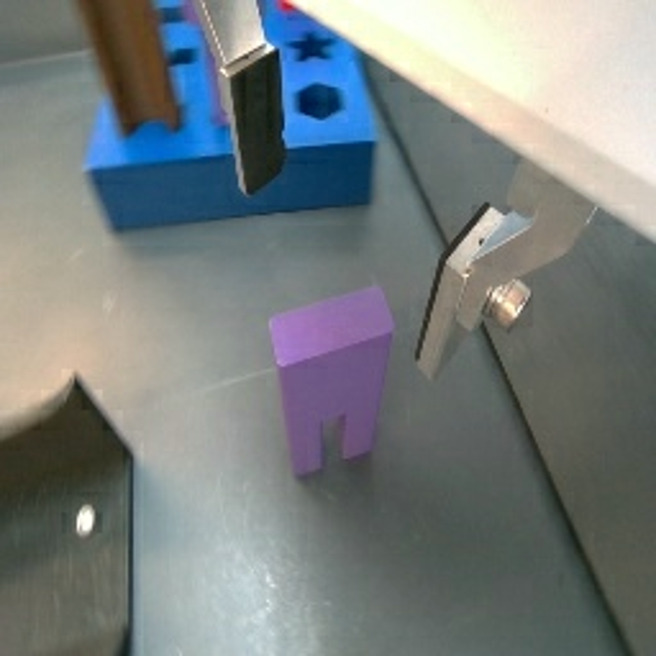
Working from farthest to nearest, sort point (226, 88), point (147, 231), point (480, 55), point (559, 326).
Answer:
point (147, 231) > point (559, 326) > point (226, 88) > point (480, 55)

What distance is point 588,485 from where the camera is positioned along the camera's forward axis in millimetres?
226

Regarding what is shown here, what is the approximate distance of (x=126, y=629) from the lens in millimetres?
206

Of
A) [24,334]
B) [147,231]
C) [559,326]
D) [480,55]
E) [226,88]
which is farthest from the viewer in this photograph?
[147,231]

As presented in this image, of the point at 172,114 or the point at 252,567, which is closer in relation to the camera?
the point at 252,567

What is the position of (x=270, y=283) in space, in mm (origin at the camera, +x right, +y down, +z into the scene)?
(-40, -27, 318)

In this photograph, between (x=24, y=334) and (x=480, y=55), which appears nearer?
(x=480, y=55)

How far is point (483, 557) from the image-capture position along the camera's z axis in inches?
8.97

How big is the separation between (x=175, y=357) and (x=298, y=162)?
149 millimetres

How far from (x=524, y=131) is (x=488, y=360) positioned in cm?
23.6

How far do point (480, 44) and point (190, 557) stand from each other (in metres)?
0.233

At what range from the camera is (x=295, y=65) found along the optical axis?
366 mm

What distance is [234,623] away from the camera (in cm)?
21.4

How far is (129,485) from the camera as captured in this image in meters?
0.242

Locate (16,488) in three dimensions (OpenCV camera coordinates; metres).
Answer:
(-0.177, 0.070, 0.230)

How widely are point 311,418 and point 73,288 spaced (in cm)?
23.0

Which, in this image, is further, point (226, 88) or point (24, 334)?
point (24, 334)

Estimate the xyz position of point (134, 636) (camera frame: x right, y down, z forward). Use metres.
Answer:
(-0.099, 0.124, 0.211)

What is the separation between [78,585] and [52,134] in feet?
1.142

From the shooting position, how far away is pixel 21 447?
0.208 m

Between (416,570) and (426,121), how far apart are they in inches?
11.26

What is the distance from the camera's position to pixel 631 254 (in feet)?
0.748

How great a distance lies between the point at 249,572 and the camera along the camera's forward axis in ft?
0.738
